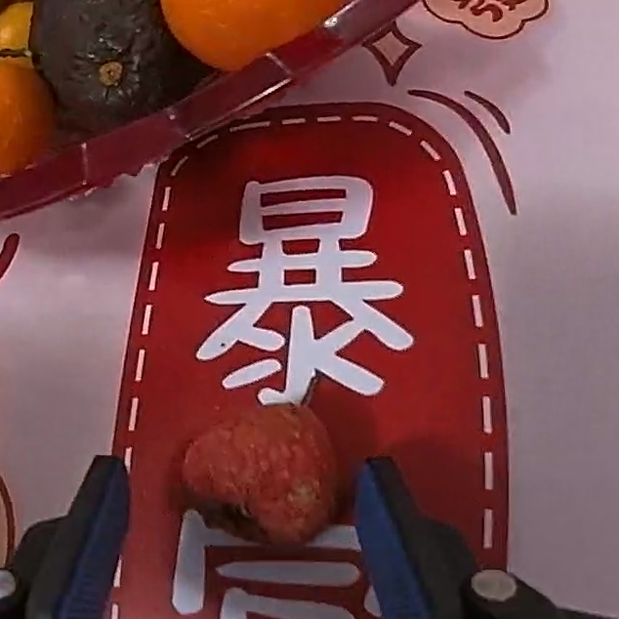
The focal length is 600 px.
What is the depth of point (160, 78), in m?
0.14
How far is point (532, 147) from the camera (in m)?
0.16
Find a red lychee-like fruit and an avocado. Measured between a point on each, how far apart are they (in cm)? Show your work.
Red lychee-like fruit: pixel (264, 477), depth ≈ 10.9 cm
Avocado: pixel (101, 41), depth ≈ 13.9 cm
Gap in the image plane ≈ 10.9 cm
Depth gap = 13.9 - 10.9 = 3.0 cm
Straight-line distance = √(gap in the image plane² + depth gap²) = √(10.9² + 3.0²) = 11.3 cm
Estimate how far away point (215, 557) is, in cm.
13.0
